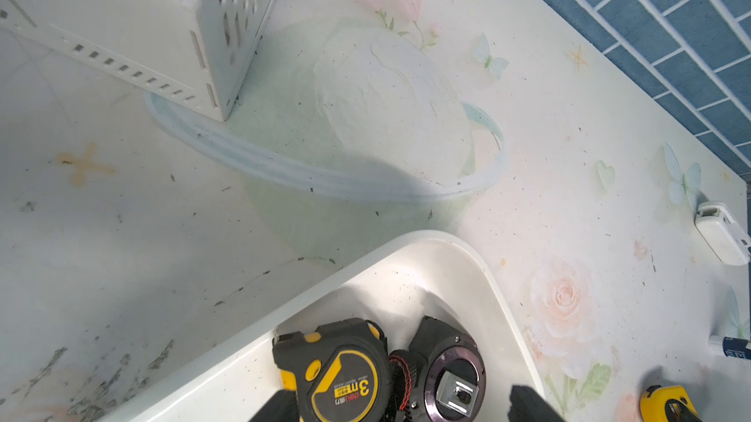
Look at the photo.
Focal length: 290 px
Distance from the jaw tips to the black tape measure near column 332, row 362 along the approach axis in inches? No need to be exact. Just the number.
2
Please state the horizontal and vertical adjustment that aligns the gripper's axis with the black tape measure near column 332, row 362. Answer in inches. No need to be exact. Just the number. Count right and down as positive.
[-2, 2]
